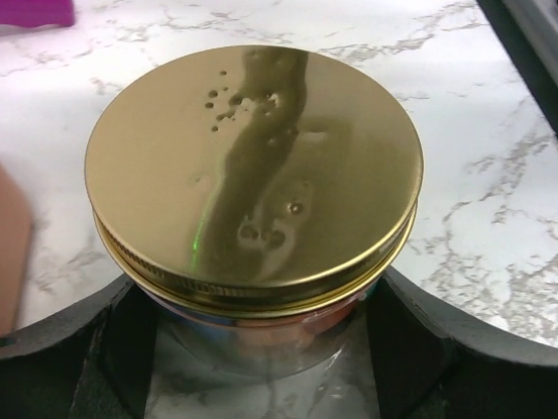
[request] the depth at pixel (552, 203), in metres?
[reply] 0.176 metres
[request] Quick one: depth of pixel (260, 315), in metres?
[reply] 0.081 metres
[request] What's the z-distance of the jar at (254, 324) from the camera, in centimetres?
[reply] 8.4 centimetres
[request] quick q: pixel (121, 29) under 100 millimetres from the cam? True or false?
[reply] False
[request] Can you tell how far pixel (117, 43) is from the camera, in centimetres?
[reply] 23.9 centimetres
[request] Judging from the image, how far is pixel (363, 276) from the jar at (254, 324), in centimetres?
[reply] 2.6 centimetres
